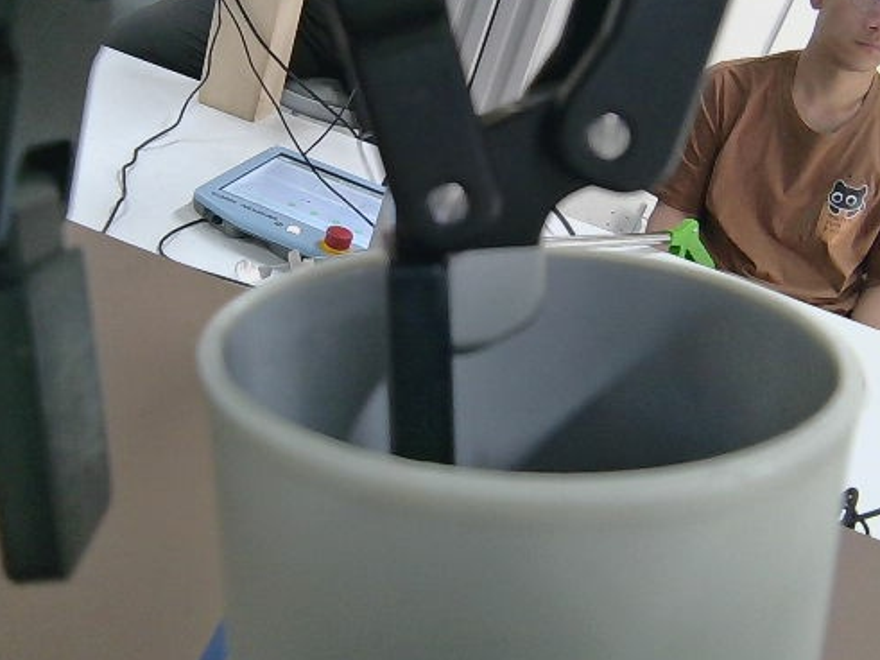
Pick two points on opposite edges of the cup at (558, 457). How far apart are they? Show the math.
True span: about 7.7 cm
Opposite edges: (215, 457), (845, 457)
Apparent span = 845 - 215 = 630 px
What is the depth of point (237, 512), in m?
0.100
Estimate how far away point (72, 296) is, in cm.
11.7
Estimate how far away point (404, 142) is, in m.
0.098
